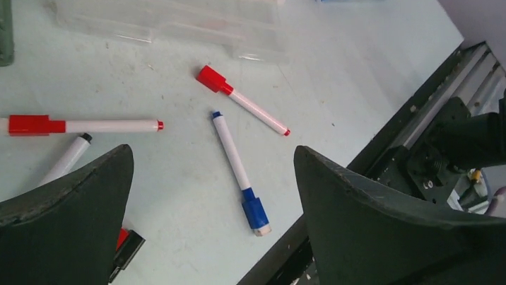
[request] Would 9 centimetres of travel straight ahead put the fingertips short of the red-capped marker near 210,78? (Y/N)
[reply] Y
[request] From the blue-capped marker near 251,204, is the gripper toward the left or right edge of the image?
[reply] Left
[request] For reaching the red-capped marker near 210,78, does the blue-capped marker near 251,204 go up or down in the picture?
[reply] Up
